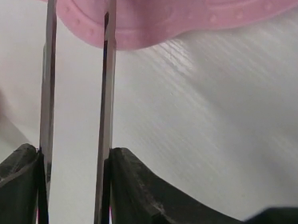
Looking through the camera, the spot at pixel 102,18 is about 207 millimetres away.
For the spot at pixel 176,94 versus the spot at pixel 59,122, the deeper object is the spot at pixel 59,122.
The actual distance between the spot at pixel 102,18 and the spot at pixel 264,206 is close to 142 millimetres.
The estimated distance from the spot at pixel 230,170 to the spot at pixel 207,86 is 51 millimetres.
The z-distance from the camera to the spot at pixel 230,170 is 212 millimetres.
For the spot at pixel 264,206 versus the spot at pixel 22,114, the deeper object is the spot at pixel 22,114.
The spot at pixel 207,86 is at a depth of 204 millimetres.
